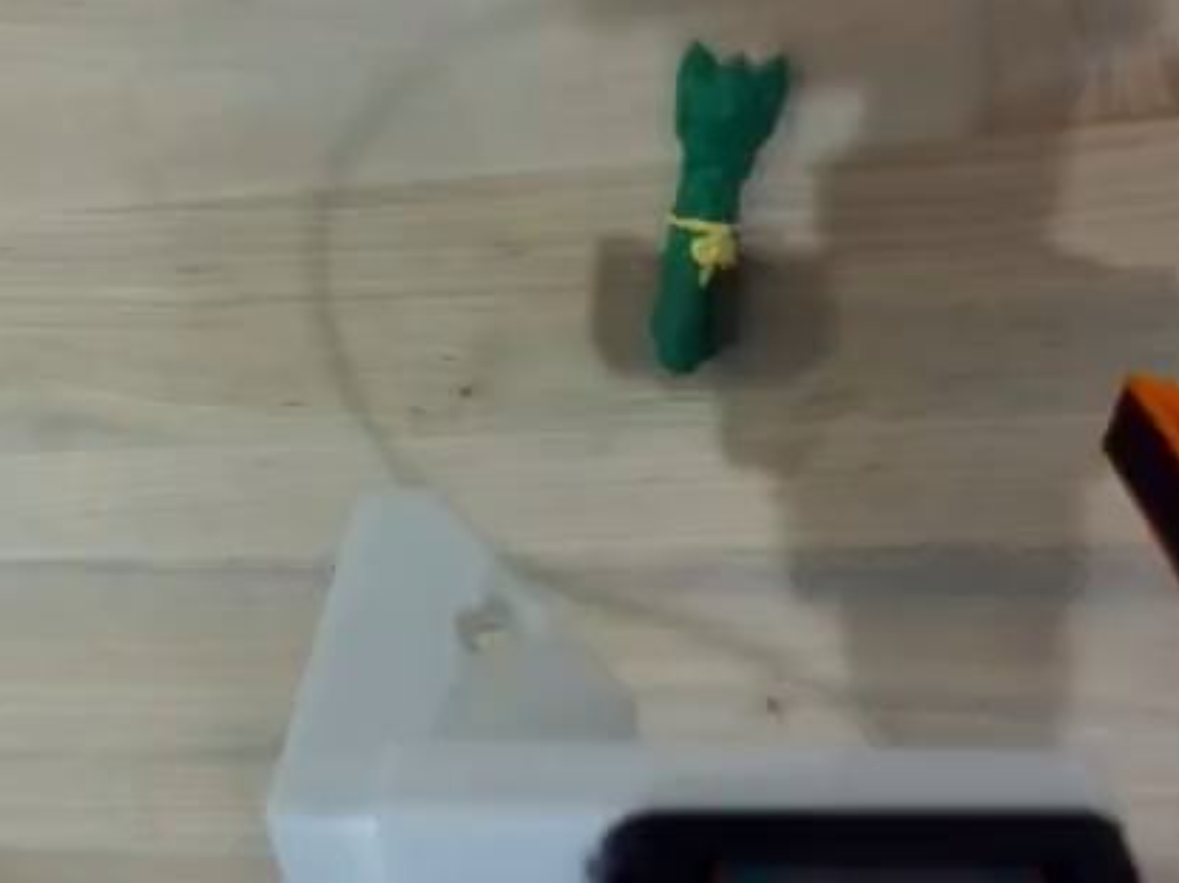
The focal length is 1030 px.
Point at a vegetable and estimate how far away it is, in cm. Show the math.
Position in the image: (711, 208)
Endpoints: (687, 372), (738, 55)
Apparent size = √((738 − 687)² + (372 − 55)²) = 321 px
Actual size ≈ 9.9 cm
Distance from the camera = focal length × actual size ÷ apparent size = 1030 × 9.9 ÷ 321 = 31.8 cm
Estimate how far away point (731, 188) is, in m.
0.325
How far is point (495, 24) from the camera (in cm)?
34.1
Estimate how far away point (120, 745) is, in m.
0.434
